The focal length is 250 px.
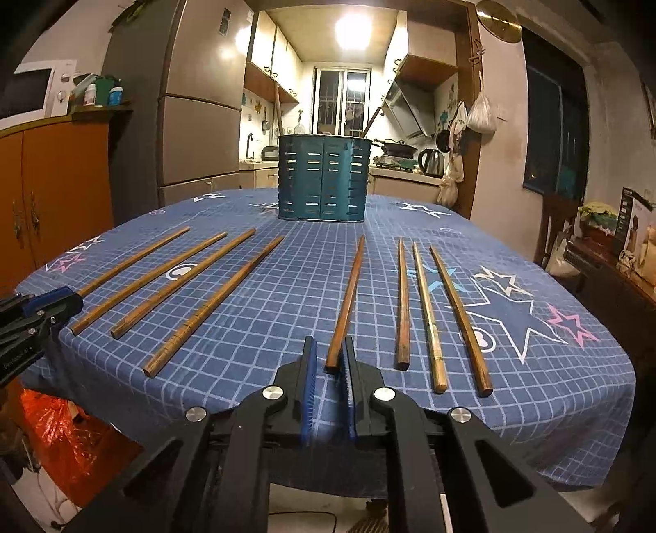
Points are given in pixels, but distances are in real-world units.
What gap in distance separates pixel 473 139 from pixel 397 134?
1973mm

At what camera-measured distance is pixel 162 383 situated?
100 millimetres

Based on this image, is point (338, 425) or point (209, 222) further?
point (209, 222)

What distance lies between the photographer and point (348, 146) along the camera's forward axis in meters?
0.350

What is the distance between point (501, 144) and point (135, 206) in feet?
6.129

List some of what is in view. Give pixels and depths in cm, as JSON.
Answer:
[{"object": "blue checked cloth", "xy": [267, 299], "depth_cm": 18.2}, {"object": "teal holder", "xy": [324, 181], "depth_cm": 37.5}]

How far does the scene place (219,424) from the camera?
6.6cm

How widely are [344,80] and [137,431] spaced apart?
392.6cm

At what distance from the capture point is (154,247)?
271mm

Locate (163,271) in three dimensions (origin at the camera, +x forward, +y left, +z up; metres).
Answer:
(0.213, 0.161, 0.008)

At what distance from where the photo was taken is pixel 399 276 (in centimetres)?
22.5

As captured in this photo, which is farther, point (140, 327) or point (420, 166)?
point (420, 166)

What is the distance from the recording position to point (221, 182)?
3.485 ft

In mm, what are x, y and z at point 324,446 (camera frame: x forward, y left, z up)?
(90, 1, -70)

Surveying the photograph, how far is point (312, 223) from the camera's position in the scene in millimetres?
387

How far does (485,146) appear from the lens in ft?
3.497

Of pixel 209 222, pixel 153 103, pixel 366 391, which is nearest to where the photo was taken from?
pixel 366 391

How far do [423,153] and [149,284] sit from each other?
5.972 ft
